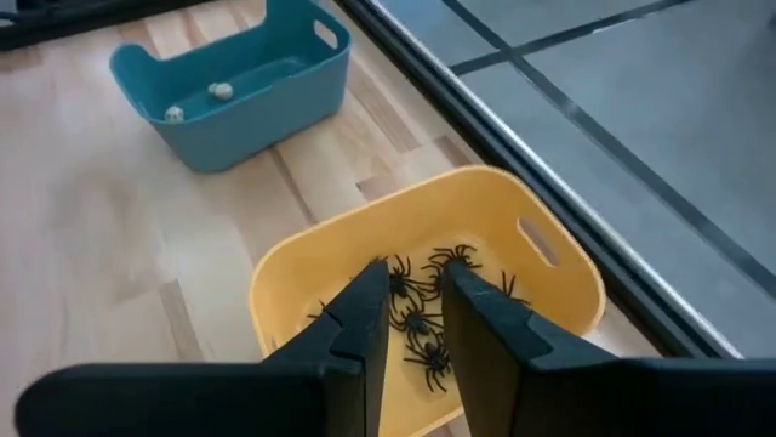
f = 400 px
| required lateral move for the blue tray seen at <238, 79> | Left. |
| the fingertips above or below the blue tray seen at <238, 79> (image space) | Below. |
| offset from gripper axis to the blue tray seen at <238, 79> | 13.7 centimeters left and 4.6 centimeters up. |
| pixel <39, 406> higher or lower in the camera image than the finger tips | Lower. |
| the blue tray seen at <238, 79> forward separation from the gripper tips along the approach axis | 25.9 centimeters. |
